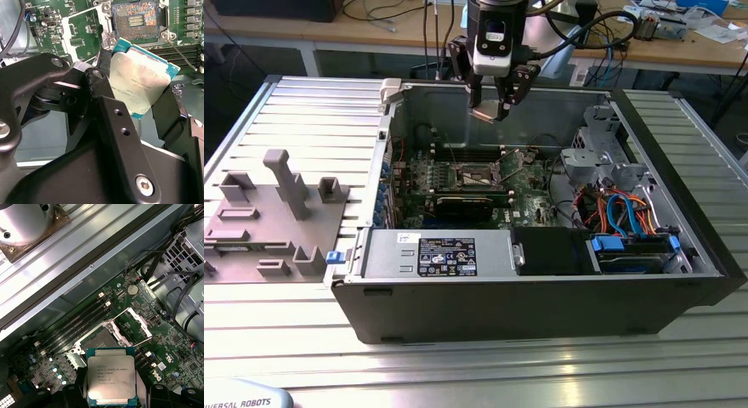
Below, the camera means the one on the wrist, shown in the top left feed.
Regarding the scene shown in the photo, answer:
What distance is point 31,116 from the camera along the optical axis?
0.357 feet

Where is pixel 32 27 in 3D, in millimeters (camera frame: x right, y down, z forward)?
(-94, -100, 302)

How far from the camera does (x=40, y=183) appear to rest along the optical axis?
6.0 centimetres

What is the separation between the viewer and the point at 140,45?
0.989ft

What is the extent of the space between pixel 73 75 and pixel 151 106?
6.8 cm

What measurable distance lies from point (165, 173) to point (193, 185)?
10mm

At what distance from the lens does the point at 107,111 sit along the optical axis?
0.282ft

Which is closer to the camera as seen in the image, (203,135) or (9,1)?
(203,135)

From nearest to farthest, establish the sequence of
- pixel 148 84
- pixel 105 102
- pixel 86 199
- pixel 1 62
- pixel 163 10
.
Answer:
pixel 86 199 < pixel 105 102 < pixel 148 84 < pixel 163 10 < pixel 1 62

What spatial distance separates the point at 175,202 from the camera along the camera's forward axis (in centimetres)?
7.1

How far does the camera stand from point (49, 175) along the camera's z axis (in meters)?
0.063

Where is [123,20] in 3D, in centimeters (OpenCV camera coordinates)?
(2.8, -10.6, 28.1)

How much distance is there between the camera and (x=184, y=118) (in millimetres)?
121

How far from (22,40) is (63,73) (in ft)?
0.861

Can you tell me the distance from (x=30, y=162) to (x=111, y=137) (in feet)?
0.629

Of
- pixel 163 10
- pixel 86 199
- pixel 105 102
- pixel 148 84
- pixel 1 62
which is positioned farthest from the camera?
pixel 1 62

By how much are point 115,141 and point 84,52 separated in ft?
0.859

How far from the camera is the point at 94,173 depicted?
0.225ft

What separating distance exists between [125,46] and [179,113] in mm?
53

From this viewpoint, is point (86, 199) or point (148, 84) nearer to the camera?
point (86, 199)

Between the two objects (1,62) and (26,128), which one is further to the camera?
(1,62)

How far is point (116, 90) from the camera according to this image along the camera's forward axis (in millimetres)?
151

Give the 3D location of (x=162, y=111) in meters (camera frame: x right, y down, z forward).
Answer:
(0.039, 0.006, 0.142)
